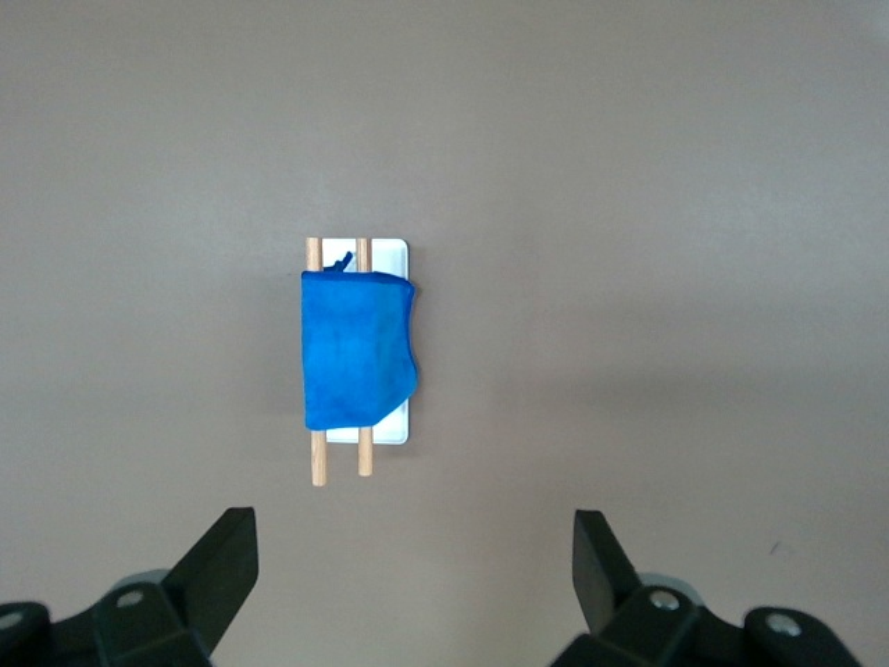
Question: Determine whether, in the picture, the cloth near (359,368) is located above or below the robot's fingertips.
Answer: The cloth near (359,368) appears above the robot's fingertips in the picture.

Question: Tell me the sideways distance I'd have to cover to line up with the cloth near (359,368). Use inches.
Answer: Roughly 3.1 in left.

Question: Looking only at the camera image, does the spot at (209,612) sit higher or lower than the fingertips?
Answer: In the camera image, the spot at (209,612) appears lower than the fingertips.

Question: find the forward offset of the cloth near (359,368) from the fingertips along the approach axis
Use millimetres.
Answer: Approx. 364 mm.

